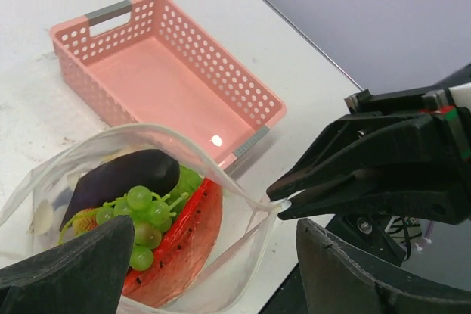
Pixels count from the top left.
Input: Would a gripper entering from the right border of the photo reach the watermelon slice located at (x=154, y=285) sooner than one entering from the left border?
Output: No
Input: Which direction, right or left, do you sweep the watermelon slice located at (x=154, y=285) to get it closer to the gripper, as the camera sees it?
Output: Right
